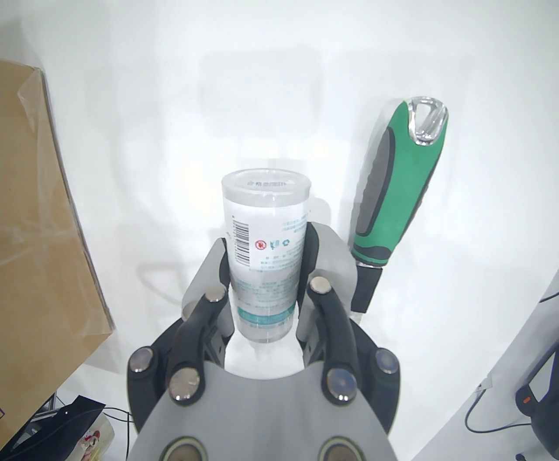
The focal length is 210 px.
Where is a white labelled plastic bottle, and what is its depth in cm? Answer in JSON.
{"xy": [264, 204], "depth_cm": 8.4}
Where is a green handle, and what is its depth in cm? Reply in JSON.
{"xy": [408, 153], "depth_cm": 9.2}
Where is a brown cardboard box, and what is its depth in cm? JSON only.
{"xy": [55, 317], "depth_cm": 15.4}
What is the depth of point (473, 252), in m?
0.13
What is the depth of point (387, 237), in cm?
11.1
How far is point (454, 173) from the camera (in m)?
0.11
